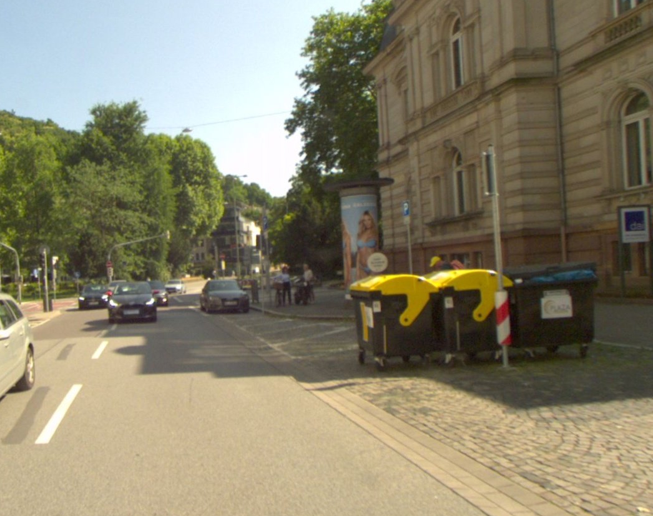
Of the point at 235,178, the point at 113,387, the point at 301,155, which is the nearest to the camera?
the point at 113,387

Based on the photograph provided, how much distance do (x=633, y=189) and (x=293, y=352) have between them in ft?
37.0

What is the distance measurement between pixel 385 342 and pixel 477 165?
13.8 m

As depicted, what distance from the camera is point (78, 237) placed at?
60305 mm

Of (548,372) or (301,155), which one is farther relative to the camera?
(301,155)

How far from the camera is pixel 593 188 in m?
18.8

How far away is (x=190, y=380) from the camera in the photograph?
356 inches

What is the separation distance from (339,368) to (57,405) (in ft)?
16.2

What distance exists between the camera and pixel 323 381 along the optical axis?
9.07 meters

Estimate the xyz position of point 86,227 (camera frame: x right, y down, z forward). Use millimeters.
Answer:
(-27945, -3608, 61135)

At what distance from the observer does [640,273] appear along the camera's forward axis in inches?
687

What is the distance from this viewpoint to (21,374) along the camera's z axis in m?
6.91

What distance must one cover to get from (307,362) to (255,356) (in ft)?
5.22

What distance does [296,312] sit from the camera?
21692 millimetres

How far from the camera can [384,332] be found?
8.90 metres

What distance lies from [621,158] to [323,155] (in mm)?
27364

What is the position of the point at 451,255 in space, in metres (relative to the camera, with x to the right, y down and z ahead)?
(4.25, -0.06, 23.56)

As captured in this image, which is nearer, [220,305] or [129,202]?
[220,305]

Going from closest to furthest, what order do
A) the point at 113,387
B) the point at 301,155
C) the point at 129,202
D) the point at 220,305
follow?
the point at 113,387, the point at 220,305, the point at 301,155, the point at 129,202

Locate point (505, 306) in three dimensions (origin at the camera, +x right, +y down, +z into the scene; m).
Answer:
(2.33, 0.71, 8.99)

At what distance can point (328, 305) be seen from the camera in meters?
24.2

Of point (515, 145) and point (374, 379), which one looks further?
point (515, 145)

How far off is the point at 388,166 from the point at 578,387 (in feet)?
78.6
